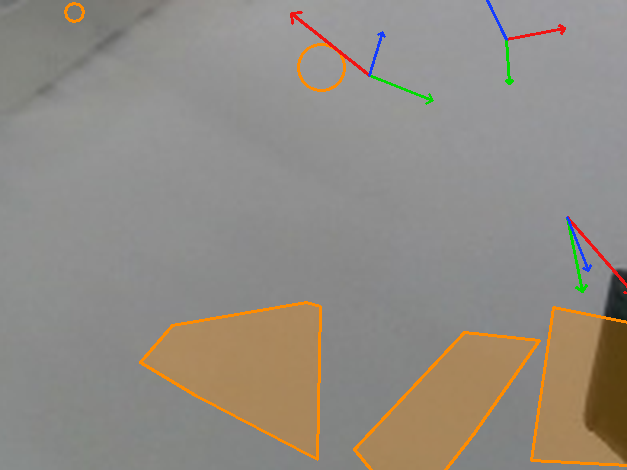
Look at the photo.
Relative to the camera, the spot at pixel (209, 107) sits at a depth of 30.1 cm.
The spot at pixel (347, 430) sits 20.9 cm from the camera.
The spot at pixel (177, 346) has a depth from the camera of 22.2 cm.
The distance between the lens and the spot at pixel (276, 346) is 22.6 cm.
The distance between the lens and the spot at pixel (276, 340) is 22.8 cm.
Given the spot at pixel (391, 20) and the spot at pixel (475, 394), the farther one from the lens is the spot at pixel (391, 20).
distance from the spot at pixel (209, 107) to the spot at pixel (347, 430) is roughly 15.6 cm
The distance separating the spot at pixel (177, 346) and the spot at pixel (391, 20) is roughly 21.2 cm.
